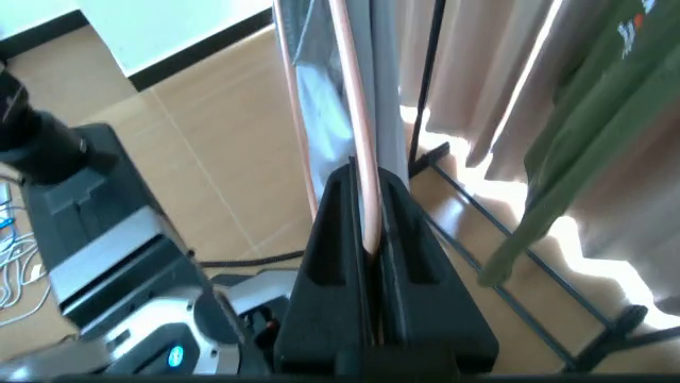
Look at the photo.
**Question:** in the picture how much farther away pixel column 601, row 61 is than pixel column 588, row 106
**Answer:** 0.132 meters

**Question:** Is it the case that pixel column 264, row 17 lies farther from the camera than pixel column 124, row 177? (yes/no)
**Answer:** Yes

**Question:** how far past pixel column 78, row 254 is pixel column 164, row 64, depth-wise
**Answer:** 1.218 meters

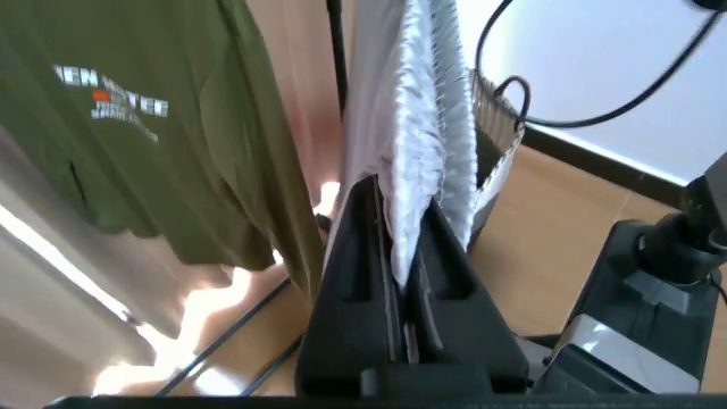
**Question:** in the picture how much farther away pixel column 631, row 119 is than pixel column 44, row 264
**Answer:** 0.664 meters

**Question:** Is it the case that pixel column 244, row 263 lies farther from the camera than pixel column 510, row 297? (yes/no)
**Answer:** No

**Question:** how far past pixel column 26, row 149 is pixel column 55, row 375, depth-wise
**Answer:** 0.182 meters

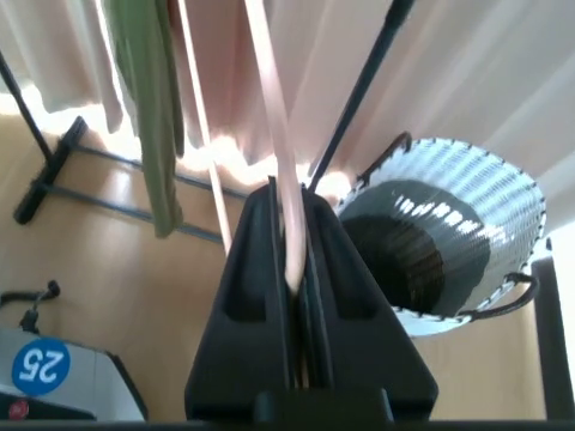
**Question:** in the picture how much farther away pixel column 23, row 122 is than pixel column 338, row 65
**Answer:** 0.250 meters

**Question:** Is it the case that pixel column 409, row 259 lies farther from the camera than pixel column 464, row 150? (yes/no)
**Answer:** Yes

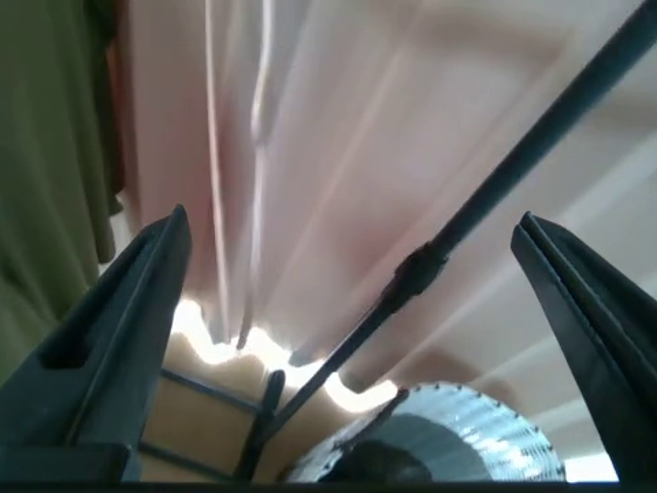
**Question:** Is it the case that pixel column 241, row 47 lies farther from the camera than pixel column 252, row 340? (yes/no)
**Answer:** No

